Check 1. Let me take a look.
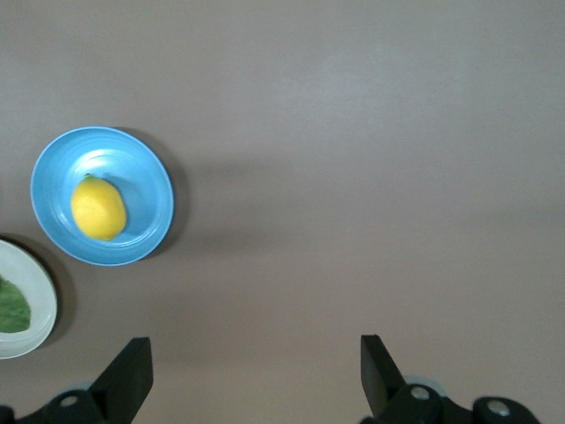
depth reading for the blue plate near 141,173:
502 mm.
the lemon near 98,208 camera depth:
457 mm.
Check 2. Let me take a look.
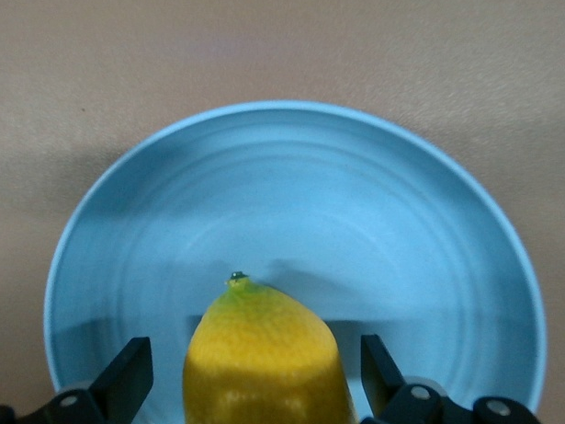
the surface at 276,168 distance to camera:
146 mm.
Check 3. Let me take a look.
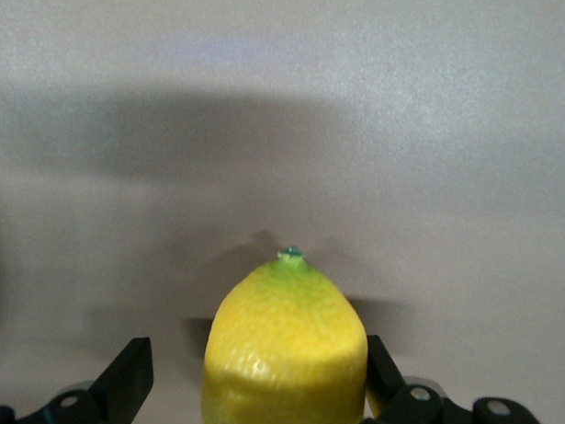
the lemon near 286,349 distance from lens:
108 mm.
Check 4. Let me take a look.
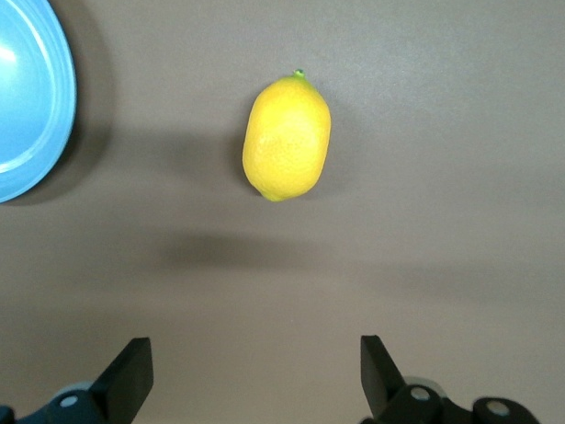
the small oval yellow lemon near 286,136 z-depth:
226 mm.
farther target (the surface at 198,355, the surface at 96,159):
The surface at 198,355.
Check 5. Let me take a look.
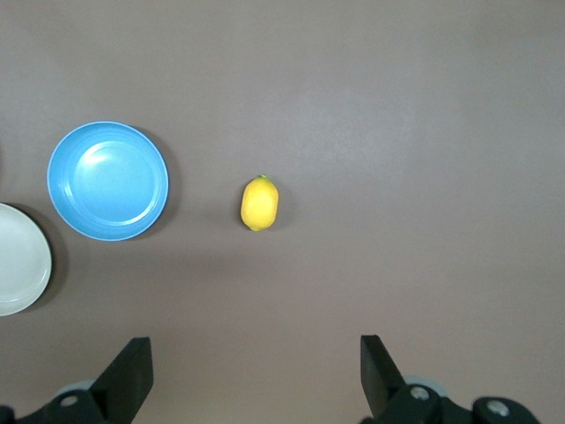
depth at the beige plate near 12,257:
605 mm.
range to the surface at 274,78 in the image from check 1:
478 mm.
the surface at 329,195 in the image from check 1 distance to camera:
514 mm.
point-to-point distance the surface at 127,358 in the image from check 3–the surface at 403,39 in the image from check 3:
154 mm.
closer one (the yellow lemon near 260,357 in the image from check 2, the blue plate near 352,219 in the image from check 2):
The yellow lemon.
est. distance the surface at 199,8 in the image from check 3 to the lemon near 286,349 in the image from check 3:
121 mm.
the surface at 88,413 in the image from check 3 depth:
97 mm.
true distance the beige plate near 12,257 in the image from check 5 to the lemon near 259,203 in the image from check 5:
441 mm.
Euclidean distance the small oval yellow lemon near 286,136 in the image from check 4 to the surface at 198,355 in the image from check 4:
233 mm.
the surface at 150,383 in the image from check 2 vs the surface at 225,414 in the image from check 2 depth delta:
38 mm.
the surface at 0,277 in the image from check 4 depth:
316 mm.
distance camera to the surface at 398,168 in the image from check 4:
292 mm.
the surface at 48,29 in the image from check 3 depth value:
131 mm.
